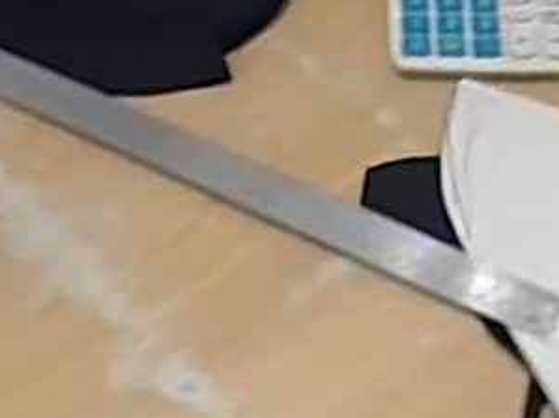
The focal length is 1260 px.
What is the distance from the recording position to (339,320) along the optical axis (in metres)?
0.680

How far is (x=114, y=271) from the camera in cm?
70.1

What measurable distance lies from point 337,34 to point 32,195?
220 mm

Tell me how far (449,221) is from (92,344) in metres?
0.209

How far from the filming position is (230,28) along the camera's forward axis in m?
0.801

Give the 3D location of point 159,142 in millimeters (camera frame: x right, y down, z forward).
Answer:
(-71, -40, 749)

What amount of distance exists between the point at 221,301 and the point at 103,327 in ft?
0.213

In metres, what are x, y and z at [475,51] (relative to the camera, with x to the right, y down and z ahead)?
(0.121, -0.097, 0.775)

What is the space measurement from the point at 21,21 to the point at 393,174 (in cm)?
26.2

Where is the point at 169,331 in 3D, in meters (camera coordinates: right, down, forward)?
(-0.059, 0.065, 0.679)

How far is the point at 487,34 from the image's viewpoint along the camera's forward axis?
0.781 m

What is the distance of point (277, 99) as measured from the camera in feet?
2.545

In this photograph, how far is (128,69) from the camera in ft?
2.559

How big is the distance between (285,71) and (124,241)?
0.523 ft

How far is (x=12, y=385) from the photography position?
0.667 m

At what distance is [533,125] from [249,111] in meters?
0.170

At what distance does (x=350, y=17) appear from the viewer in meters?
0.807

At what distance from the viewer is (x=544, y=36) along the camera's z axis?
0.778 metres
